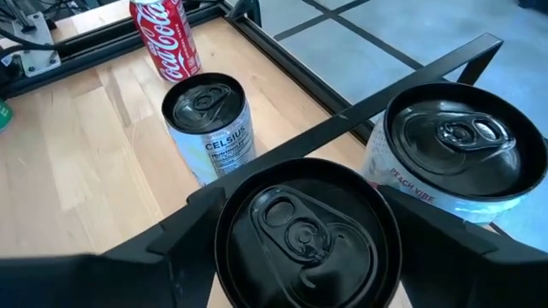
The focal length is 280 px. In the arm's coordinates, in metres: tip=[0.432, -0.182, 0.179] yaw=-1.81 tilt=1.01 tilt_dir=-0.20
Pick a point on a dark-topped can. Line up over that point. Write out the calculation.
Dark-topped can: at (305, 235)
Where the gripper would land: (301, 202)
Error right in the image ≈ 0.000 m
Error up in the image ≈ -0.020 m
Image right, in the arm's axes = (cos(yaw), sin(yaw)) = (cos(-1.81), sin(-1.81)) = (-0.237, -0.972)
Image up, in the arm's axes = (-sin(yaw), cos(yaw)) = (0.972, -0.237)
Move = error right * image right + error up * image up = 0.000 * (-0.237, -0.972) + (-0.020) * (0.972, -0.237) = (-0.019, 0.005) m
Target = tip + move = (0.432, -0.182) + (-0.019, 0.005) = (0.413, -0.177) m
Distance to move = sqrt((-0.019)^2 + 0.005^2) = 0.01965 m
Lined up to begin with (within 0.02 m)? 0.01965 < 0.02, so yes
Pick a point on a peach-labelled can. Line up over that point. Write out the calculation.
Peach-labelled can: at (449, 154)
Where the gripper would land: (301, 202)
Error right in the image ≈ 0.052 m
Error up in the image ≈ 0.009 m
Image right, in the arm's axes = (cos(yaw), sin(yaw)) = (cos(-1.81), sin(-1.81)) = (-0.237, -0.972)
Image up, in the arm's axes = (-sin(yaw), cos(yaw)) = (0.972, -0.237)
Move = error right * image right + error up * image up = 0.052 * (-0.237, -0.972) + 0.009 * (0.972, -0.237) = (-0.004, -0.053) m
Target = tip + move = (0.432, -0.182) + (-0.004, -0.053) = (0.428, -0.235) m
Distance to move = sqrt((-0.004)^2 + (-0.053)^2) = 0.053 m
Lined up to begin with (within 0.02 m)? 0.053 >= 0.02, so no
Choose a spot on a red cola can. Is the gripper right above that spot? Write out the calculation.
Red cola can: at (165, 34)
Where the gripper would land: (301, 202)
Error right in the image ≈ -0.158 m
Error up in the image ≈ 0.288 m
Image right, in the arm's axes = (cos(yaw), sin(yaw)) = (cos(-1.81), sin(-1.81)) = (-0.237, -0.972)
Image up, in the arm's axes = (-sin(yaw), cos(yaw)) = (0.972, -0.237)
Move = error right * image right + error up * image up = -0.158 * (-0.237, -0.972) + 0.288 * (0.972, -0.237) = (0.317, 0.085) m
Target = tip + move = (0.432, -0.182) + (0.317, 0.085) = (0.749, -0.097) m
Distance to move = sqrt(0.317^2 + 0.085^2) = 0.328 m
Lined up (within 0.02 m)? 0.328 >= 0.02, so no
